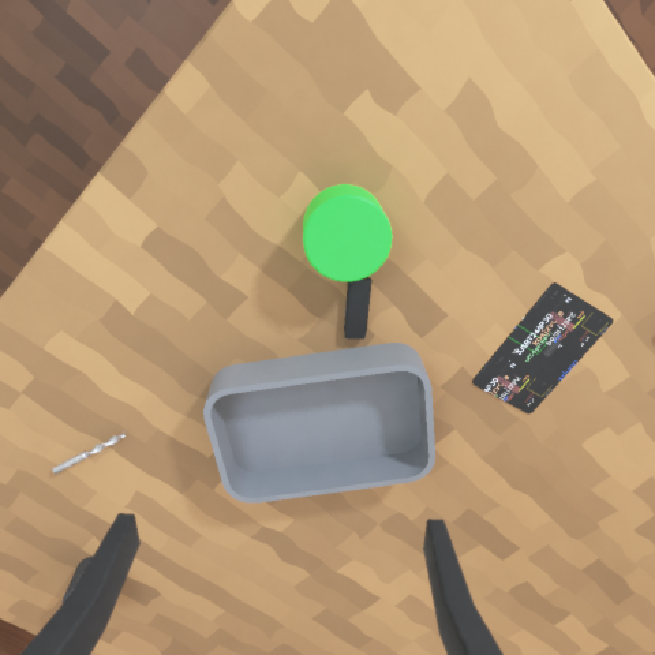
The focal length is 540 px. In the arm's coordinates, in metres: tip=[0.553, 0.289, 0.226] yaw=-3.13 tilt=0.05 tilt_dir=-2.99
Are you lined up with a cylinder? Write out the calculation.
Cylinder: at (345, 234)
Where the gripper would land: (294, 250)
Offset right in the image ≈ 0.028 m
Offset up in the image ≈ 0.020 m
Image right, in the arm's axes = (cos(yaw), sin(yaw)) = (cos(-3.13), sin(-3.13)) = (-1.000, -0.012)
Image up, in the arm's axes = (-sin(yaw), cos(yaw)) = (0.012, -1.000)
Move = offset right × image right + offset up × image up = 0.028 × (-1.000, -0.012) + 0.020 × (0.012, -1.000) = (-0.028, -0.020) m
New position = tip + move = (0.553, 0.289) + (-0.028, -0.020) = (0.525, 0.269) m
Distance to move = √((-0.028)² + (-0.020)²) = 0.034 m
Lined up (within 0.02 m)? 0.034 ≥ 0.02, so no
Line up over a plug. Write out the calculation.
Plug: at (356, 309)
Where the gripper would land: (294, 250)
Offset right in the image ≈ 0.039 m
Offset up in the image ≈ -0.035 m
Image right, in the arm's axes = (cos(yaw), sin(yaw)) = (cos(-3.13), sin(-3.13)) = (-1.000, -0.012)
Image up, in the arm's axes = (-sin(yaw), cos(yaw)) = (0.012, -1.000)
Move = offset right × image right + offset up × image up = 0.039 × (-1.000, -0.012) + (-0.035) × (0.012, -1.000) = (-0.039, 0.035) m
New position = tip + move = (0.553, 0.289) + (-0.039, 0.035) = (0.514, 0.324) m
Distance to move = √((-0.039)² + 0.035²) = 0.052 m
Already lined up (within 0.02 m)? 0.052 ≥ 0.02, so no
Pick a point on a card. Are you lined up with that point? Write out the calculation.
Card: at (542, 348)
Where the gripper would land: (294, 250)
Offset right in the image ≈ 0.164 m
Offset up in the image ≈ -0.067 m
Image right, in the arm's axes = (cos(yaw), sin(yaw)) = (cos(-3.13), sin(-3.13)) = (-1.000, -0.012)
Image up, in the arm's axes = (-sin(yaw), cos(yaw)) = (0.012, -1.000)
Move = offset right × image right + offset up × image up = 0.164 × (-1.000, -0.012) + (-0.067) × (0.012, -1.000) = (-0.165, 0.065) m
New position = tip + move = (0.553, 0.289) + (-0.165, 0.065) = (0.388, 0.354) m
Distance to move = √((-0.165)² + 0.065²) = 0.177 m
Lined up (within 0.02 m)? 0.177 ≥ 0.02, so no
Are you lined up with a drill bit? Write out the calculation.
Drill bit: at (86, 455)
Where the gripper would land: (294, 250)
Offset right in the image ≈ -0.147 m
Offset up in the image ≈ -0.147 m
Image right, in the arm's axes = (cos(yaw), sin(yaw)) = (cos(-3.13), sin(-3.13)) = (-1.000, -0.012)
Image up, in the arm's axes = (-sin(yaw), cos(yaw)) = (0.012, -1.000)
Move = offset right × image right + offset up × image up = -0.147 × (-1.000, -0.012) + (-0.147) × (0.012, -1.000) = (0.145, 0.149) m
New position = tip + move = (0.553, 0.289) + (0.145, 0.149) = (0.698, 0.438) m
Distance to move = √(0.145² + 0.149²) = 0.208 m
Lined up (within 0.02 m)? 0.208 ≥ 0.02, so no
